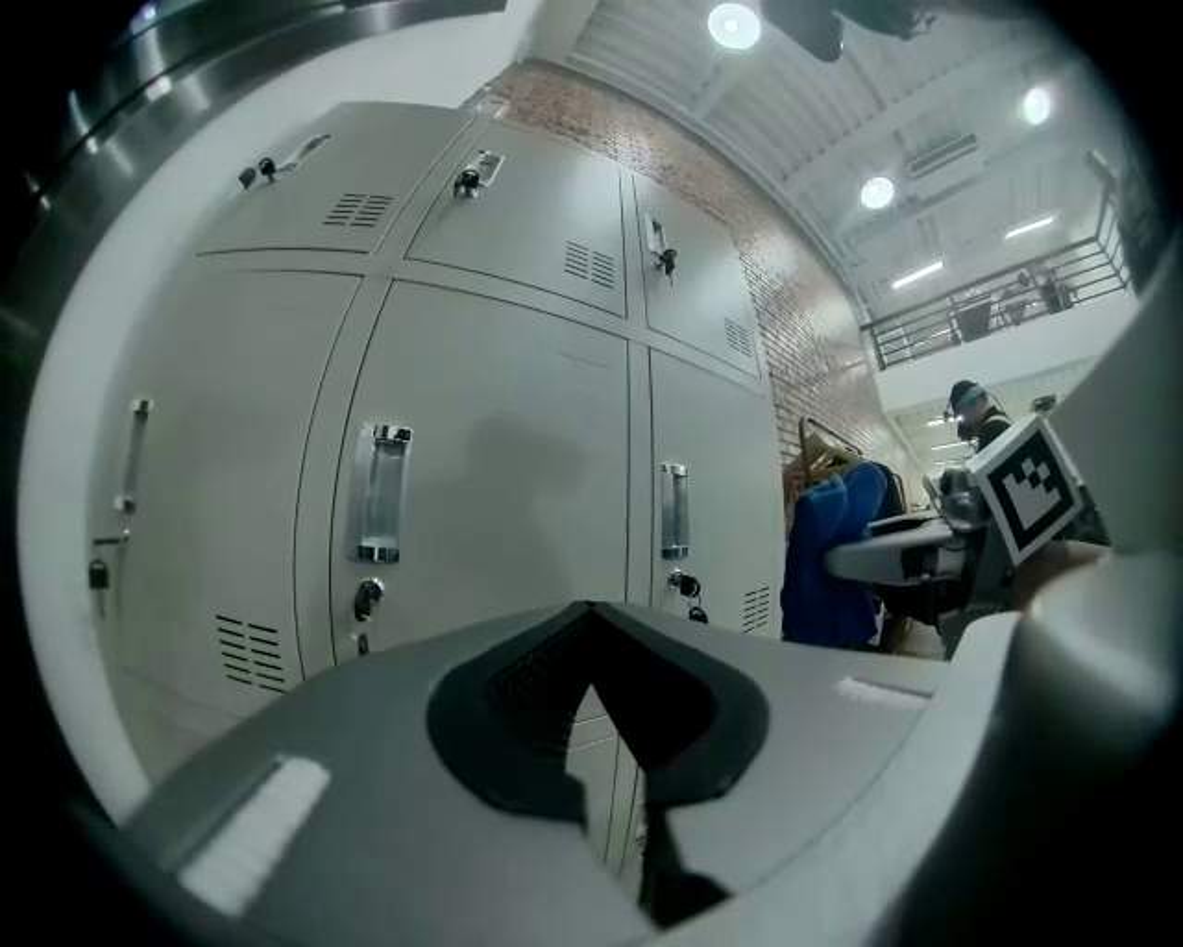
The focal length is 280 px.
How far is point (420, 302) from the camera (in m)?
0.215
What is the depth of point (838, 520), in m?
0.166
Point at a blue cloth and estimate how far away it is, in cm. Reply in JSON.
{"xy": [823, 609], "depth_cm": 17.0}
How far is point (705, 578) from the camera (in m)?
0.318
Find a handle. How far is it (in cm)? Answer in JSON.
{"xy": [675, 474], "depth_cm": 31.7}
